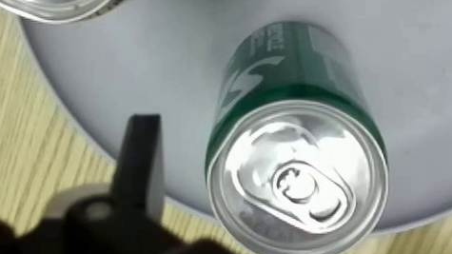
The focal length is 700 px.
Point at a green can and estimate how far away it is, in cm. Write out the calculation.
Location: (295, 156)
Edges: (208, 141), (383, 141)
Size in pixels = 383 - 208 = 175 px
True size ≈ 5.2 cm
Depth = focal length · true size / size in pixels = 700 · 5.2 / 175 = 20.8 cm
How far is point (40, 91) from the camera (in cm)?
32.2
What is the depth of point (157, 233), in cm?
10.9
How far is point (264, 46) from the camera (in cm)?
26.9
